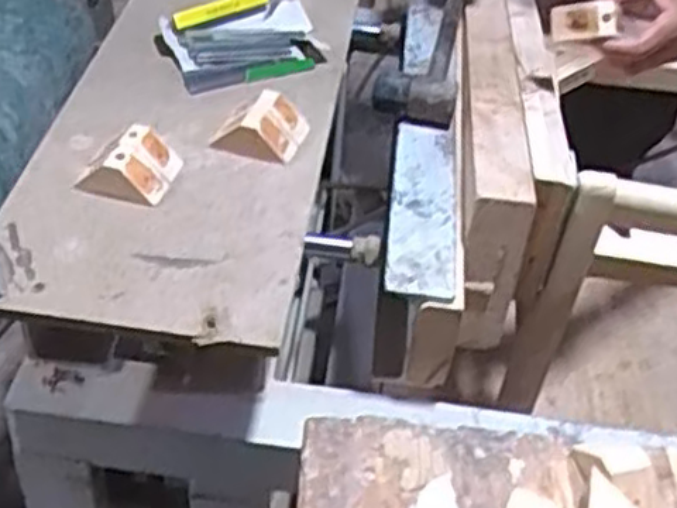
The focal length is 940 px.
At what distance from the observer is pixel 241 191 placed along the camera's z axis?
0.878 m

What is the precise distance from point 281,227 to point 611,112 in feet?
2.461

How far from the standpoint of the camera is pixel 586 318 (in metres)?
1.464

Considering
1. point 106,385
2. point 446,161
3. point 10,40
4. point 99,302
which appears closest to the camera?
point 99,302

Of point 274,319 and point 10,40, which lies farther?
point 10,40

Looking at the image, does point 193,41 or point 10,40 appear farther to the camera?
point 10,40

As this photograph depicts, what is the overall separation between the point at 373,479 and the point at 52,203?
0.384 meters

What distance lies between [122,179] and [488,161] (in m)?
0.339

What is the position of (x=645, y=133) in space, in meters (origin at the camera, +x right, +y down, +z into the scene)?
(0.476, -0.187, 1.476)

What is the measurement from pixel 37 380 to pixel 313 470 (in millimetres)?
302

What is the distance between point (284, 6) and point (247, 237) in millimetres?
374

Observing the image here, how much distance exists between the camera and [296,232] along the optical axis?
2.700 feet

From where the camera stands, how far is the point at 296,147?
922 mm

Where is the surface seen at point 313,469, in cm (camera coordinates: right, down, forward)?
(-1.9, 16.3, 71.1)

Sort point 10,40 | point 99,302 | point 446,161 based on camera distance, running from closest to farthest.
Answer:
point 99,302 < point 446,161 < point 10,40

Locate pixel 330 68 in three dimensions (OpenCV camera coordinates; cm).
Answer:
(-0.9, -20.3, 102.8)

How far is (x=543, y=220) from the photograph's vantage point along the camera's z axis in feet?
2.959

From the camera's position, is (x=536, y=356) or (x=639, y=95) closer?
(x=536, y=356)

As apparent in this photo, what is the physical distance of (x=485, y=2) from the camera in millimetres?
1191

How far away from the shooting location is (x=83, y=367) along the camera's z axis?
87.5cm

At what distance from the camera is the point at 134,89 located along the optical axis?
965 mm

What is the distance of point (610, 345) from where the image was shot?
1.426 meters

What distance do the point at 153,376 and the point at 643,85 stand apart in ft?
2.810
